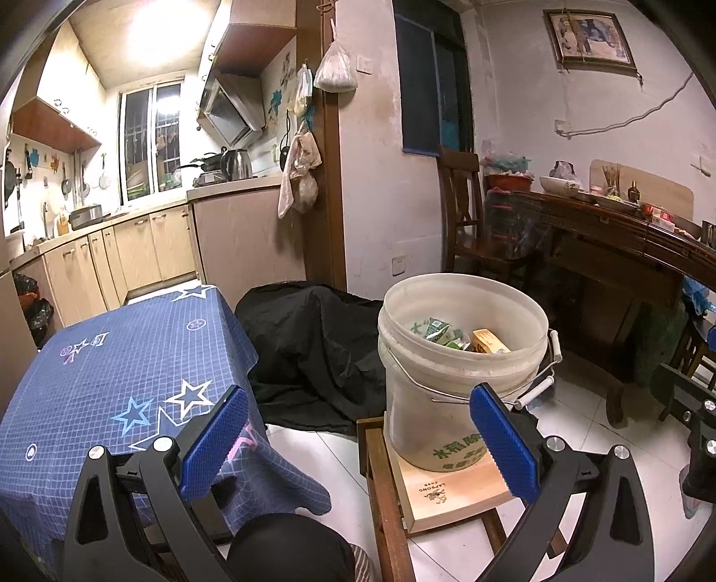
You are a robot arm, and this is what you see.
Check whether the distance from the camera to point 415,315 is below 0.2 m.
No.
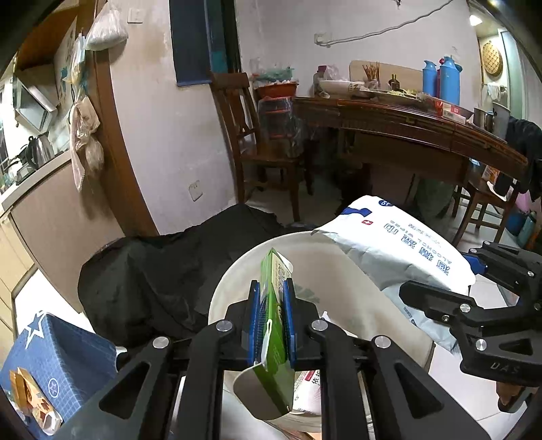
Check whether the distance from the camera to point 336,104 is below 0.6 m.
Yes.
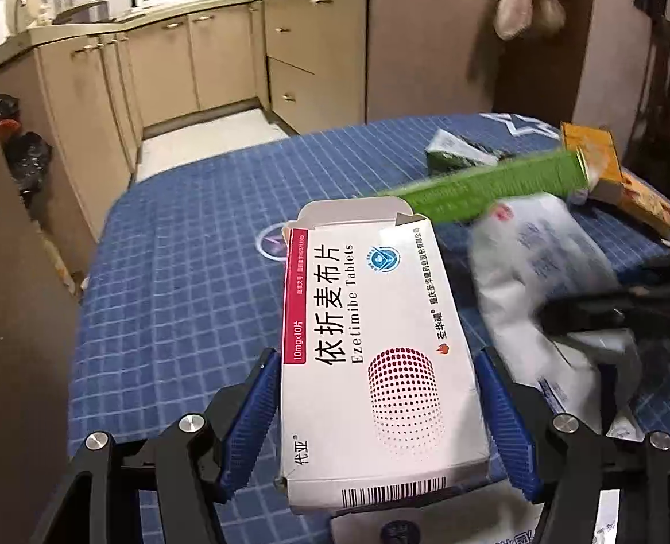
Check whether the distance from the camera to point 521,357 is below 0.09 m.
No.
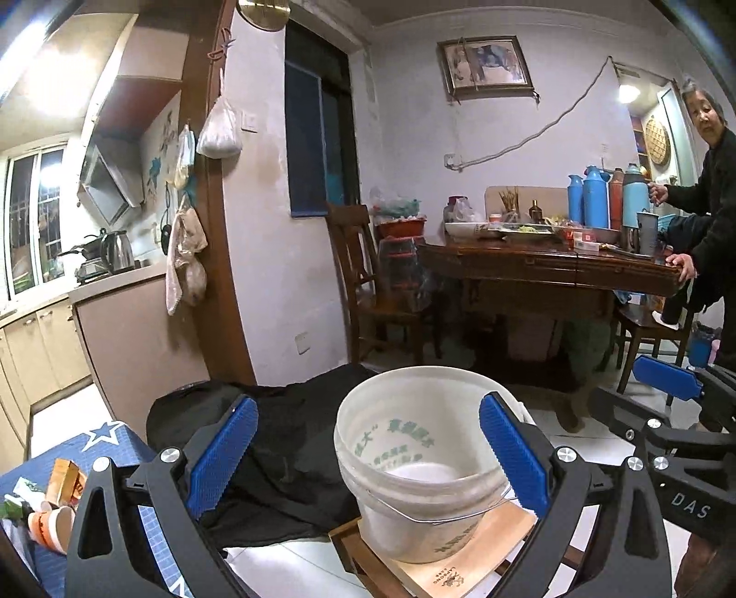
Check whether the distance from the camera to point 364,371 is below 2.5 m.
Yes.
